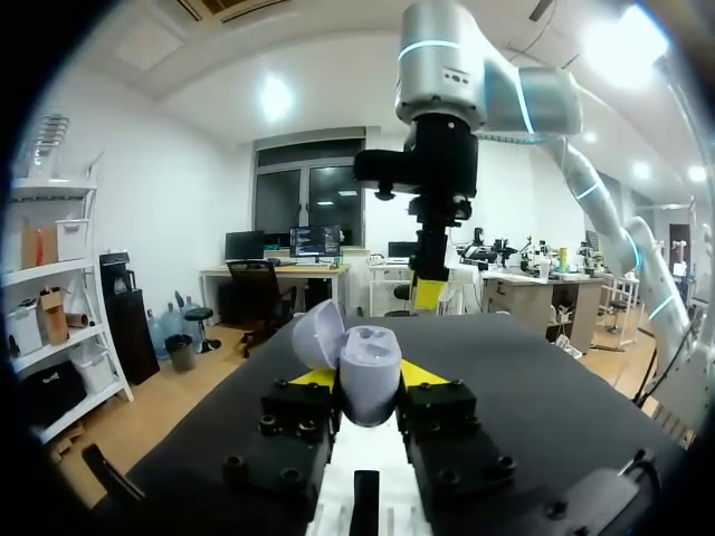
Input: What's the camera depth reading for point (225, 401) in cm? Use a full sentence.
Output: Point (225, 401) appears at a camera distance of 26.3 centimetres.
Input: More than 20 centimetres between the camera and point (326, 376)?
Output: no
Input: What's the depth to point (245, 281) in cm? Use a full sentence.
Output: Measured from the camera, point (245, 281) is 178.0 centimetres away.
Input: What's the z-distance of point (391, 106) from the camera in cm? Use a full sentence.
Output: Point (391, 106) sits 211.1 centimetres from the camera.
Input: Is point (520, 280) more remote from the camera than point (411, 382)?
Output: yes
